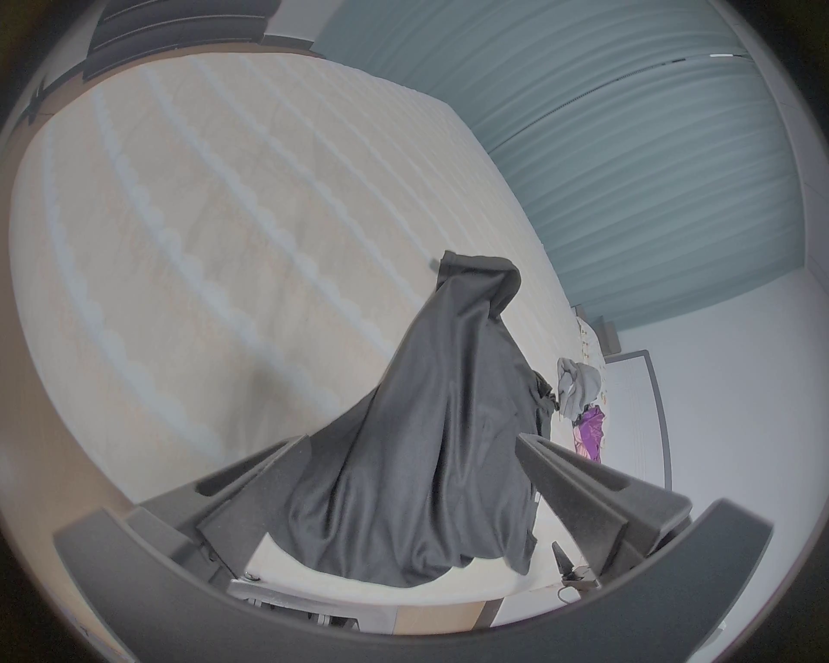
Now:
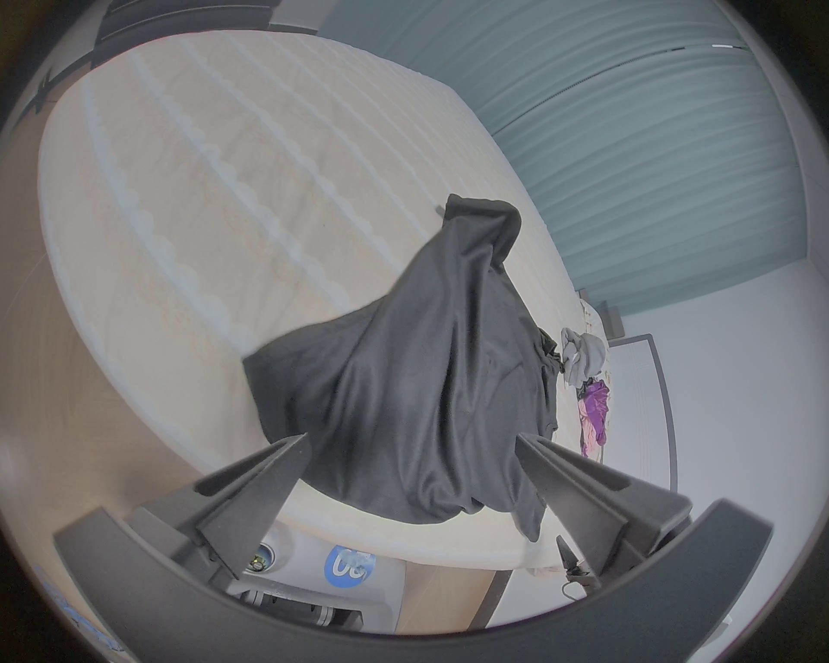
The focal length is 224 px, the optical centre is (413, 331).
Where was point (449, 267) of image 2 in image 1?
[443, 339]
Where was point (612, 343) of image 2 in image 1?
[608, 360]
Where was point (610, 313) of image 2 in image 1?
[606, 328]
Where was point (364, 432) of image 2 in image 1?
[360, 527]
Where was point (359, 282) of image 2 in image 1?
[349, 380]
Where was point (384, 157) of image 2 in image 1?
[373, 211]
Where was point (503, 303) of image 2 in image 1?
[498, 357]
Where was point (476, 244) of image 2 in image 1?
[473, 303]
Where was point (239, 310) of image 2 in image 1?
[230, 435]
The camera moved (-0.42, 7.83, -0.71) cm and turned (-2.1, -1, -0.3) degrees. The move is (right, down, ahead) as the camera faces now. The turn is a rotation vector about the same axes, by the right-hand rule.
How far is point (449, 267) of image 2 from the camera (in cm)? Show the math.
In image 1: (443, 339)
Lens distortion: small
With the camera's turn undone = (443, 339) rotated by (2.1, 1, 0.3) degrees = (447, 331)
Shift in y = 331 - 267 = 64 px
Pixels from centre = 331 - 331 = 0 px
Depth = (focal length × move down - pixels from centre × move ahead) / shift = (224 × 7.83 - 0 × (-0.71)) / 64 = (1753.92 - 0) / 64 = 1753.92 / 64 = 27.4 cm
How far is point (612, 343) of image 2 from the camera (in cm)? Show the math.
In image 1: (608, 360)
Lens distortion: too large to triangulate
Depth by eye ≈ 134.7 cm
